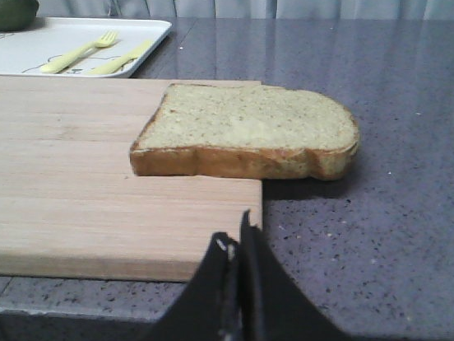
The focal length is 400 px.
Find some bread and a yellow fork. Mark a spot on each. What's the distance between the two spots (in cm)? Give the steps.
Bread: pixel (249, 131), depth ≈ 26.4 cm
Yellow fork: pixel (81, 50), depth ≈ 50.6 cm
Offset in the image plane ≈ 22.6 cm
Depth offset = 50.6 − 26.4 = 24.2 cm
Straight-line distance = √(offset in the image plane² + depth offset²) = √(22.6² + 24.2²) = 33.1 cm
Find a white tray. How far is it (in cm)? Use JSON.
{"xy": [18, 44], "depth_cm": 56.4}
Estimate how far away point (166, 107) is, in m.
0.299
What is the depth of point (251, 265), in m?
0.091
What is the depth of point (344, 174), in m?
0.256
